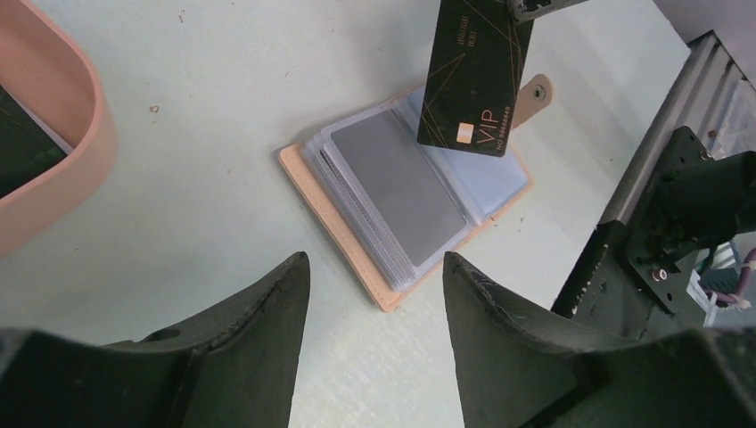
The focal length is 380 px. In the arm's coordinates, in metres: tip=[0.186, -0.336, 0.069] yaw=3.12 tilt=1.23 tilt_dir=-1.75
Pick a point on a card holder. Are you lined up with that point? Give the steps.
Card holder: pixel (402, 196)
Going straight down, the gripper lands at: (328, 282)
Offset right in the image ≈ 0.036 m
Offset up in the image ≈ 0.048 m
Image right, in the arm's axes = (cos(yaw), sin(yaw)) = (cos(3.12), sin(3.12)) = (-1.000, 0.022)
Image up, in the arm's axes = (-sin(yaw), cos(yaw)) = (-0.022, -1.000)
Move = offset right · image right + offset up · image up = 0.036 · (-1.000, 0.022) + 0.048 · (-0.022, -1.000) = (-0.037, -0.047) m
New position = tip + move = (0.186, -0.336) + (-0.037, -0.047) = (0.149, -0.383) m
Length of the move = √((-0.037)² + (-0.047)²) = 0.060 m
Lined up (within 0.02 m)? 0.060 ≥ 0.02, so no
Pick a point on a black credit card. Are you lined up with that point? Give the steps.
Black credit card: pixel (481, 44)
Going straight down, the gripper lands at: (328, 282)
Offset right in the image ≈ 0.062 m
Offset up in the image ≈ 0.126 m
Image right, in the arm's axes = (cos(yaw), sin(yaw)) = (cos(3.12), sin(3.12)) = (-1.000, 0.022)
Image up, in the arm's axes = (-sin(yaw), cos(yaw)) = (-0.022, -1.000)
Move = offset right · image right + offset up · image up = 0.062 · (-1.000, 0.022) + 0.126 · (-0.022, -1.000) = (-0.065, -0.125) m
New position = tip + move = (0.186, -0.336) + (-0.065, -0.125) = (0.121, -0.461) m
Length of the move = √((-0.065)² + (-0.125)²) = 0.141 m
Lined up (within 0.02 m)? 0.141 ≥ 0.02, so no
